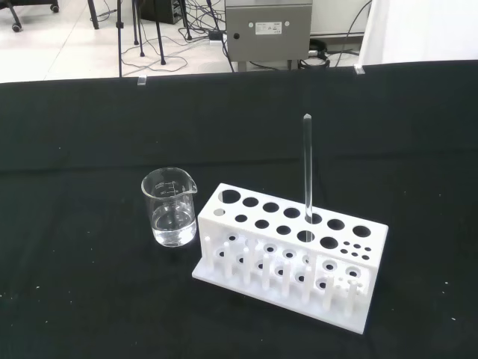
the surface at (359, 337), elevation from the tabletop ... 0.0 inches
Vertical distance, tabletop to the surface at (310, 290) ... 0.9 inches
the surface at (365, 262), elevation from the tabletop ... 3.5 inches
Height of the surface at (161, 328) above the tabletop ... 0.0 inches
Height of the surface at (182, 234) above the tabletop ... 0.9 inches
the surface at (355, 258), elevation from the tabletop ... 3.5 inches
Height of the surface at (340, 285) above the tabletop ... 1.3 inches
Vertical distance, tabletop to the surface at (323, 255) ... 3.4 inches
